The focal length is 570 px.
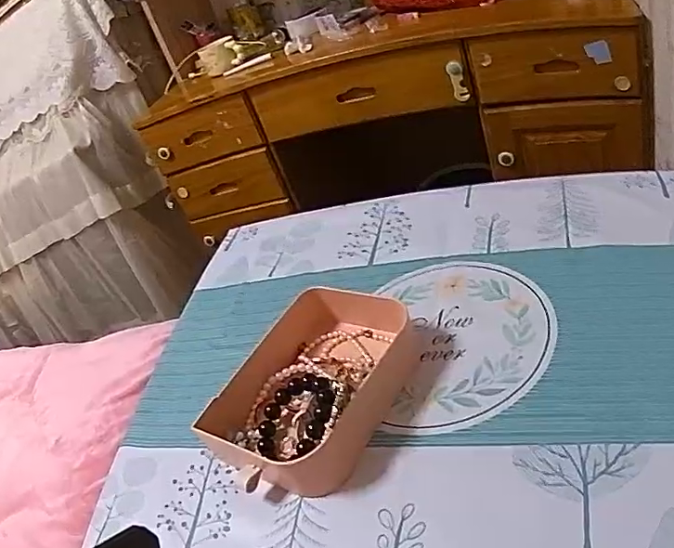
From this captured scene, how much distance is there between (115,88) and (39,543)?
1.204 metres

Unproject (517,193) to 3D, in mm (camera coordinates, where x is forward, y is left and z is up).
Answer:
(629, -201, 98)

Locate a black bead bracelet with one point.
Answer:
(290, 406)

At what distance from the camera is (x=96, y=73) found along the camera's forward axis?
142.6 cm

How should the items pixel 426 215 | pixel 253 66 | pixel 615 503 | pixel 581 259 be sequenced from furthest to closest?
pixel 253 66 → pixel 426 215 → pixel 581 259 → pixel 615 503

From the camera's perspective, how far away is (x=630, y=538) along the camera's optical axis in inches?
11.45

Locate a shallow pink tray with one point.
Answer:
(229, 429)

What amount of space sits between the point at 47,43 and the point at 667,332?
5.372 feet

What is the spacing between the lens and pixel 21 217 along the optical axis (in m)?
1.550

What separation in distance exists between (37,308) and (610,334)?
184.0 centimetres

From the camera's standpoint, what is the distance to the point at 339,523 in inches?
15.11

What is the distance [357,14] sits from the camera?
1364 millimetres

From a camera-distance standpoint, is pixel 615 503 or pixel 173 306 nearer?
pixel 615 503

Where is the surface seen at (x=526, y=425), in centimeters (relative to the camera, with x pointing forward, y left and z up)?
(38.8, -13.9, -10.9)

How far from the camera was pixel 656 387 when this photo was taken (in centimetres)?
37.0

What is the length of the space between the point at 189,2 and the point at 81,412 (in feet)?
4.128

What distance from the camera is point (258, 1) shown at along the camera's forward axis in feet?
5.326

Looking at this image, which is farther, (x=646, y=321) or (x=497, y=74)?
(x=497, y=74)

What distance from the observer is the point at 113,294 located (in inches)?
65.36
